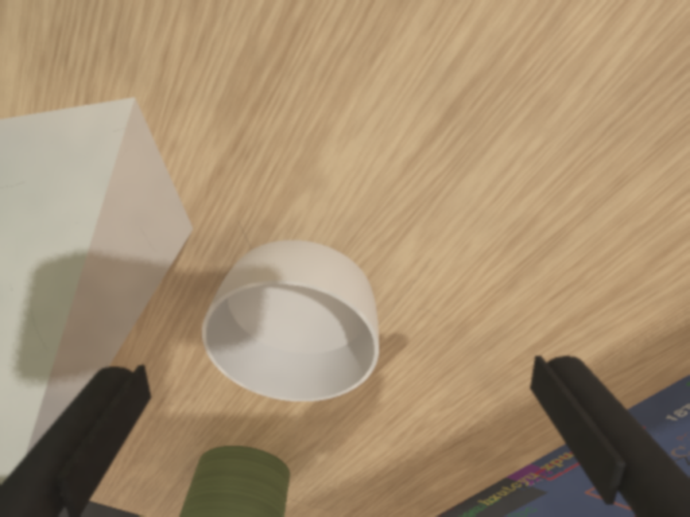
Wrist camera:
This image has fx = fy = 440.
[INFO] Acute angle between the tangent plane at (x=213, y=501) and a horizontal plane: 89 degrees
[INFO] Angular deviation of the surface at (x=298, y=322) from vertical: 90 degrees
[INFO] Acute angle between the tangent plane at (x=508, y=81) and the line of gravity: 90 degrees
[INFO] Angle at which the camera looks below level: 53 degrees
